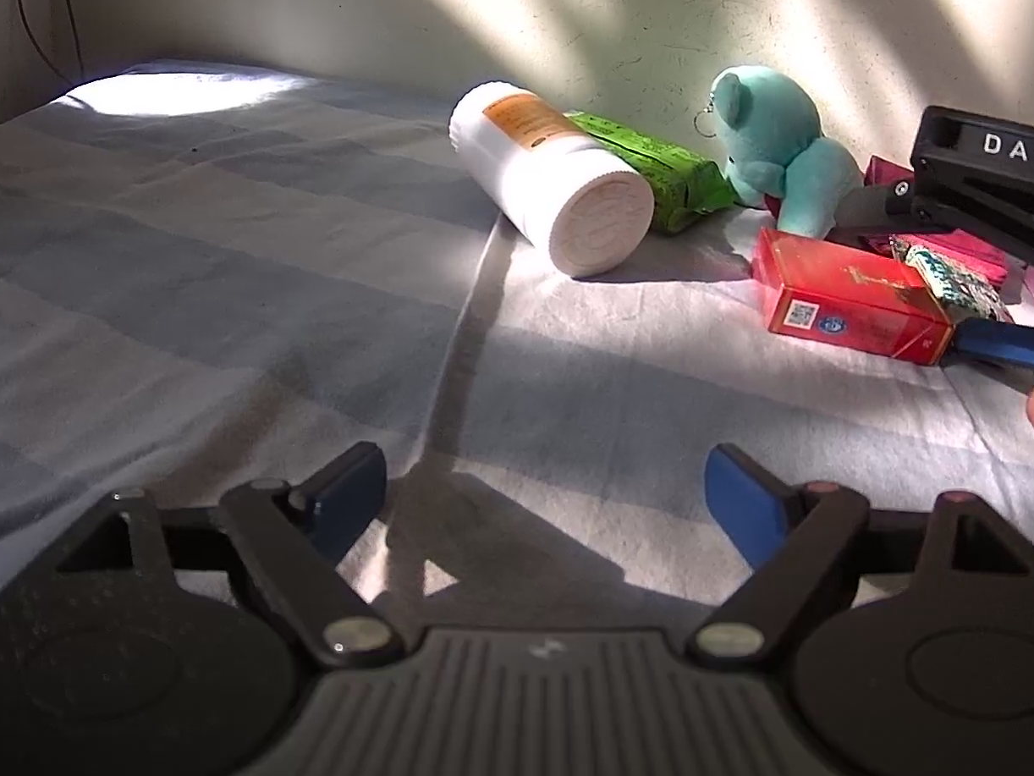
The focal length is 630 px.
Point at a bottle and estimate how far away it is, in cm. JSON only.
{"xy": [574, 199], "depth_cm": 23.4}
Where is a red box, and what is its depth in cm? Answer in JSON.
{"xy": [823, 291], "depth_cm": 23.5}
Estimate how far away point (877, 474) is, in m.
0.19
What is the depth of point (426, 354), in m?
0.21
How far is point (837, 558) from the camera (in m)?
0.07
